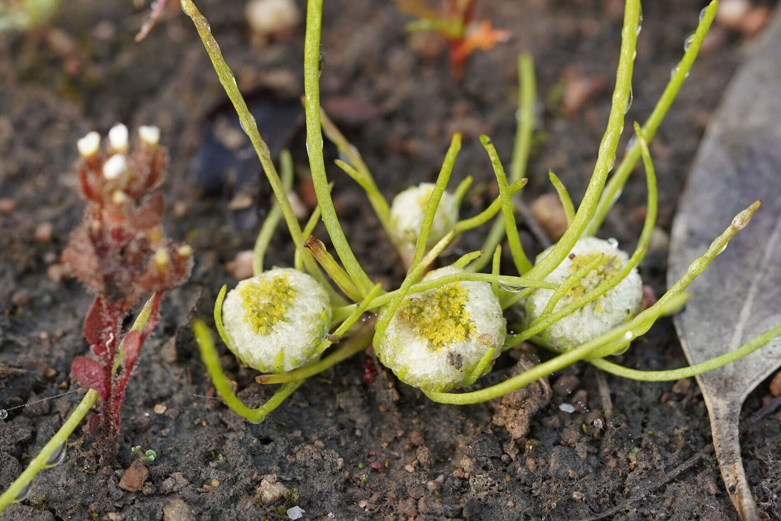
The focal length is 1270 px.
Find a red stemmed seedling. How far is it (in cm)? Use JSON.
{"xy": [121, 261], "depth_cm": 7.2}
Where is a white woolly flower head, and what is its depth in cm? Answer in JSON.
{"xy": [442, 334], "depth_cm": 7.9}
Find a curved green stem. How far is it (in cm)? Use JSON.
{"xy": [316, 98], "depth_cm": 7.6}
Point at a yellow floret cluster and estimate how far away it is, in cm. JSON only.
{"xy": [267, 301], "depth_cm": 7.9}
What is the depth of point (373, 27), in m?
0.111
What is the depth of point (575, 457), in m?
0.081
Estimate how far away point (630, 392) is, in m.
0.085
